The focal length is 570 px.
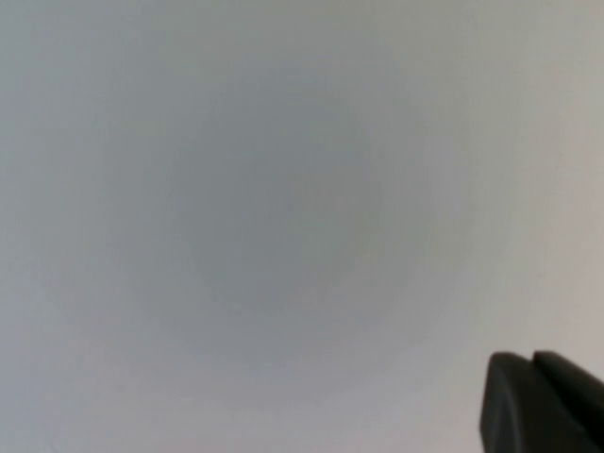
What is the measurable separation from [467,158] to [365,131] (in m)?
0.069

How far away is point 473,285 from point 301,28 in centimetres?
20.4

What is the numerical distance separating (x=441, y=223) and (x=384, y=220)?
3.8 cm

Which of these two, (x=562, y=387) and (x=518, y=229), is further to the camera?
(x=518, y=229)

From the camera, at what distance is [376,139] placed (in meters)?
0.376

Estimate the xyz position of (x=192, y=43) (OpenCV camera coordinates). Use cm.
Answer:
(-6.9, -12.5, 37.1)

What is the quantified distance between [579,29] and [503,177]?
100 millimetres

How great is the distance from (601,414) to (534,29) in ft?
1.073

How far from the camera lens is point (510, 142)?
0.375 metres

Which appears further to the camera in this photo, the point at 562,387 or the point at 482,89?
the point at 482,89

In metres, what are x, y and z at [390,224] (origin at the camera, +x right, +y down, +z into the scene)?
(0.061, -0.010, 0.387)

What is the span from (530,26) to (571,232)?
0.135 m

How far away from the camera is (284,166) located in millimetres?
383

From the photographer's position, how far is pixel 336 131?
376 mm

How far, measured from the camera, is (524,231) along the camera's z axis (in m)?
0.385

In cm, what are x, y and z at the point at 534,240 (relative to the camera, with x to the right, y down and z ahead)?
(15.7, 0.1, 38.5)

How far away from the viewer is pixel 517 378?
0.101 m

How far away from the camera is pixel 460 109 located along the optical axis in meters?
0.371

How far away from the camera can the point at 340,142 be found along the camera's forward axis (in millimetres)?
378

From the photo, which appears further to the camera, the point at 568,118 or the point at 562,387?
the point at 568,118

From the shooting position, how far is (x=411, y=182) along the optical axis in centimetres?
38.1
